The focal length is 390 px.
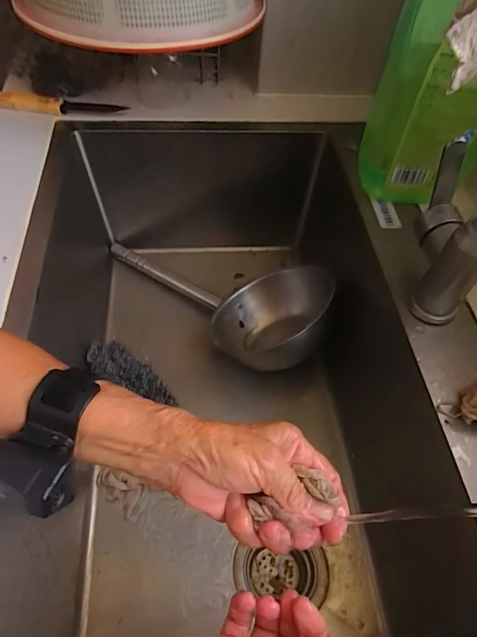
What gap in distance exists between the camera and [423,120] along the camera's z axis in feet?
1.398

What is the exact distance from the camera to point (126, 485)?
45.5 centimetres

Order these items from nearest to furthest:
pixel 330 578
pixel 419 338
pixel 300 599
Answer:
1. pixel 300 599
2. pixel 419 338
3. pixel 330 578

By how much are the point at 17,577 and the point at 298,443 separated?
0.782 feet

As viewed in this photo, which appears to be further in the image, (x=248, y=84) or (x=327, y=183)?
(x=327, y=183)

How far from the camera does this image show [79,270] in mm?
707

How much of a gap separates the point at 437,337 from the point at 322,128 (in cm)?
37.0

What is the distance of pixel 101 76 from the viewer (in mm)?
631

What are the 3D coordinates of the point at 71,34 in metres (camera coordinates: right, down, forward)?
(-0.170, -0.282, 0.437)

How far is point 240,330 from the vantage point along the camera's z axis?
0.614 m

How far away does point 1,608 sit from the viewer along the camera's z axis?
256 mm

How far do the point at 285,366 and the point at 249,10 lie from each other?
1.359 ft

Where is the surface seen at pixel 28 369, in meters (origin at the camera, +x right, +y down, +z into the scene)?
(-0.143, 0.037, 0.267)

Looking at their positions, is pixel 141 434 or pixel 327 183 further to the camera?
pixel 327 183

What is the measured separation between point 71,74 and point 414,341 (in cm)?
55.9

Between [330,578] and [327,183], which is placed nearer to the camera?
[330,578]

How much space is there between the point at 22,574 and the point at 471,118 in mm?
577

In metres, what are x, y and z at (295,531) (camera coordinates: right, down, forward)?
(0.037, 0.141, 0.242)

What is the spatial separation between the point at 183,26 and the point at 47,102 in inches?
9.13

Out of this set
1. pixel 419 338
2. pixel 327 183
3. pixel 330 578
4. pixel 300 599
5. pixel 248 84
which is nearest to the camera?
pixel 300 599

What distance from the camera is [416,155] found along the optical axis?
17.85 inches

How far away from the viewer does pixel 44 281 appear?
2.339 ft

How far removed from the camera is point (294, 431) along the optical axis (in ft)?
0.889
